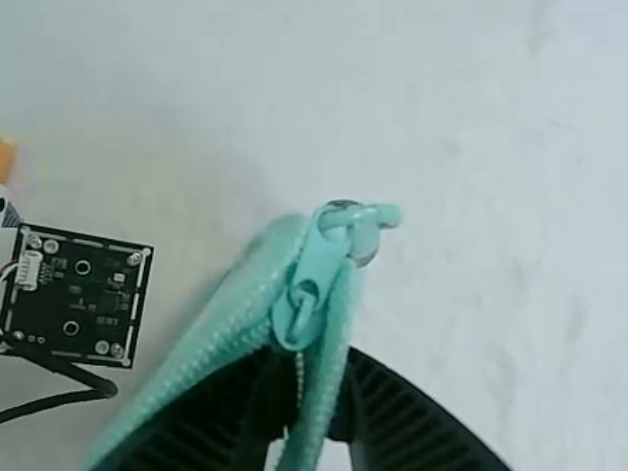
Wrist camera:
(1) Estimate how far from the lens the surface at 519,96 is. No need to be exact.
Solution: 30 centimeters
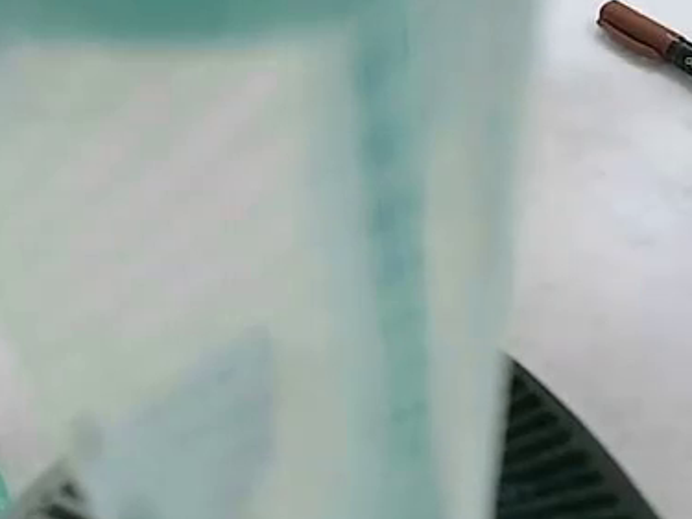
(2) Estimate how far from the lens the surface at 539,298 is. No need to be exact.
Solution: 26 centimeters
